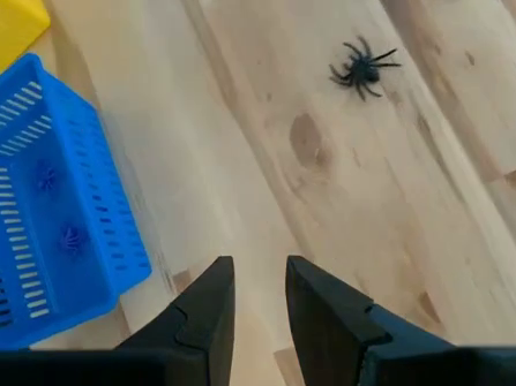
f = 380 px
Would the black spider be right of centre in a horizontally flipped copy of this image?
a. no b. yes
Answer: a. no
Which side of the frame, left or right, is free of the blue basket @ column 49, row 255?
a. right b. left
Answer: a. right
